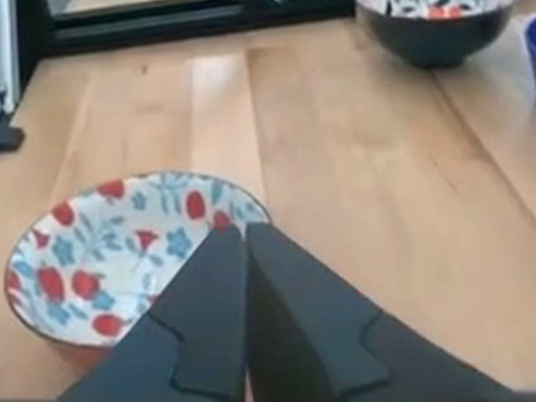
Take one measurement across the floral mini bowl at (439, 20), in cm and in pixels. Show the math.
Physical size ≈ 10.3 cm
Edges: (359, 17), (508, 17)
Size in the image = 508 - 359 = 149 px
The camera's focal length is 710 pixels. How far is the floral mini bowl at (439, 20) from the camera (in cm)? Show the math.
Distance from the camera = focal length * physical size / size in the image = 710 * 10.3 / 149 = 49.1 cm
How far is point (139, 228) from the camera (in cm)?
36.3
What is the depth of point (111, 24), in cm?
68.7
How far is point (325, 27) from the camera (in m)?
0.65
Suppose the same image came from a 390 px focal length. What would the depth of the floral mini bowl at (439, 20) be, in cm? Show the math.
Distance from the camera = focal length * physical size / size in the image = 390 * 10.3 / 149 = 27.0 cm
